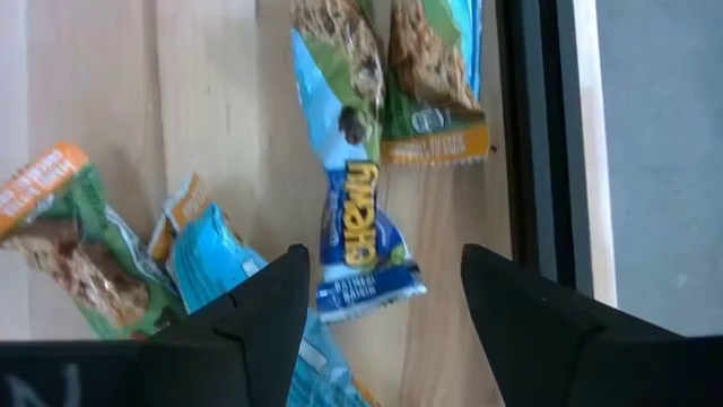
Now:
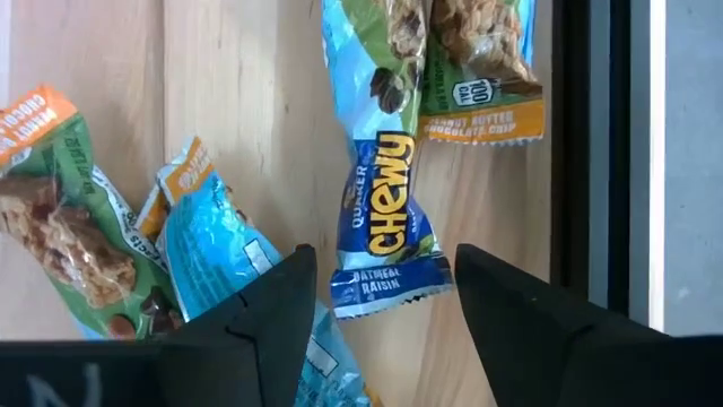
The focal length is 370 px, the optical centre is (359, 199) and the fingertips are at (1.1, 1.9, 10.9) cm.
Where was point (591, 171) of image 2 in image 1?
[536, 180]
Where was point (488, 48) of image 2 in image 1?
[437, 82]
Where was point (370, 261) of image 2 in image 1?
[347, 272]
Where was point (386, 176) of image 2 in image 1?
[355, 199]
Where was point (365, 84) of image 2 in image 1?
[334, 120]
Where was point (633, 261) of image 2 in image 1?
[577, 258]
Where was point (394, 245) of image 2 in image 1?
[368, 257]
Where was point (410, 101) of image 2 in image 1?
[372, 133]
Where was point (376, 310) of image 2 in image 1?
[356, 314]
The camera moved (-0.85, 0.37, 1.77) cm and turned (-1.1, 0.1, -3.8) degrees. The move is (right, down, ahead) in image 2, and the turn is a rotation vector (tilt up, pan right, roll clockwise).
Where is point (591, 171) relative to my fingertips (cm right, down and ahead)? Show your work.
In image 1: (536, 180)
Lens distortion: small
Corrected for the turn = (536, 180) rotated by (1.1, -0.1, 3.8) degrees = (536, 185)
Parallax in x = 536 - 591 = -55 px
Pixels from centre = 536 - 359 = 177 px
Depth = (focal length * move right - pixels from centre * move ahead) / parallax = (370 * (-0.85) - 177 * 1.77) / (-55) = (-314.5 - 313.29) / (-55) = -627.79 / (-55) = 11.4 cm
Right of the camera = (x - centre x) * depth / focal length = (591 - 359) * 11.4 / 370 = 7.1 cm
Down from the camera = (y - centre y) * depth / focal length = (171 - 199) * 11.4 / 370 = -0.9 cm
Offset = (right, down, depth) - fingertips = (7.1, -0.9, 11.4) - (1.1, 1.9, 10.9) = (6.0, -2.8, 0.5) cm
Would closing now pinch that exact spot? no
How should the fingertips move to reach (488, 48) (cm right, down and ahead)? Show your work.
In image 1: (437, 82)
Lens distortion: small
Corrected for the turn = (437, 82) rotated by (1.1, -0.1, 3.8) degrees = (445, 80)
Parallax in x = 445 - 488 = -43 px
Pixels from centre = 445 - 359 = 86 px
Depth = (focal length * move right - pixels from centre * move ahead) / parallax = (370 * (-0.85) - 86 * 1.77) / (-43) = (-314.5 - 152.22) / (-43) = -466.72 / (-43) = 10.9 cm
Right of the camera = (x - centre x) * depth / focal length = (488 - 359) * 10.9 / 370 = 3.8 cm
Down from the camera = (y - centre y) * depth / focal length = (48 - 199) * 10.9 / 370 = -4.4 cm
Offset = (right, down, depth) - fingertips = (3.8, -4.4, 10.9) - (1.1, 1.9, 10.9) = (2.7, -6.3, 0.0) cm
Would closing now pinch that exact spot? no
